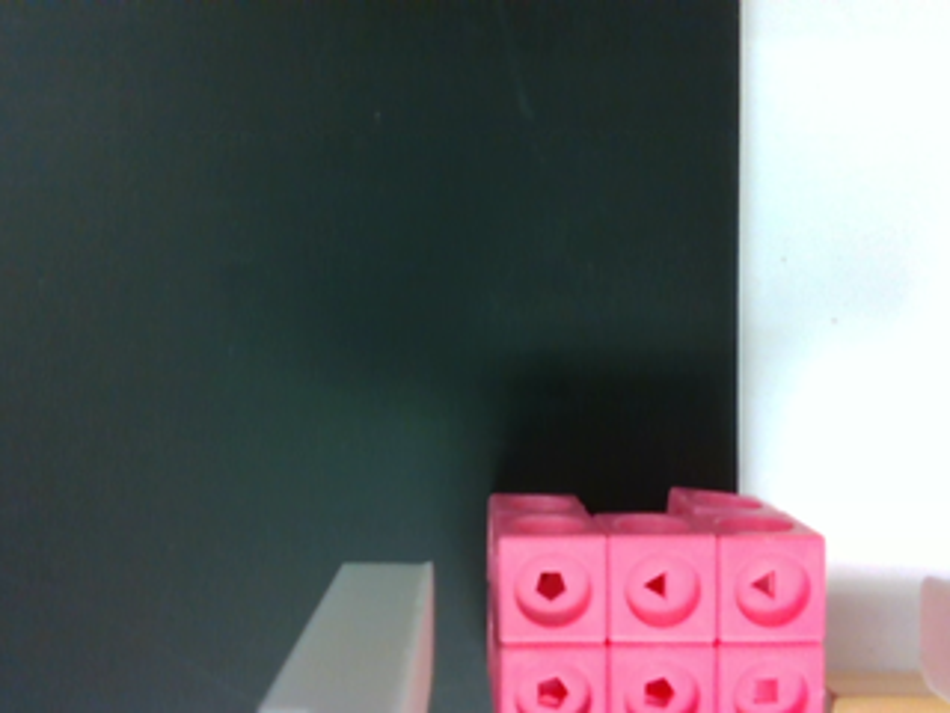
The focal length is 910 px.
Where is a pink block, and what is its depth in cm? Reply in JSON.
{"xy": [660, 562], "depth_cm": 16.4}
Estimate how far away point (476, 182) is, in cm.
19.8
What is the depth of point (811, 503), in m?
0.206
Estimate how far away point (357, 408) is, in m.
0.200
